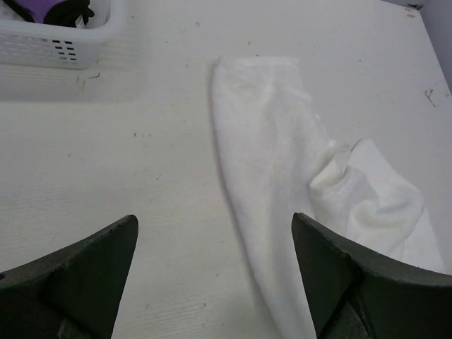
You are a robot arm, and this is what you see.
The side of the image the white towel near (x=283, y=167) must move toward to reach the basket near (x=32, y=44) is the left.
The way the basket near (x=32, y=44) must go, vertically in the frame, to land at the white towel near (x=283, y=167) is down.
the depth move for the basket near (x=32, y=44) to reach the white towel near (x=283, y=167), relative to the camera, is farther
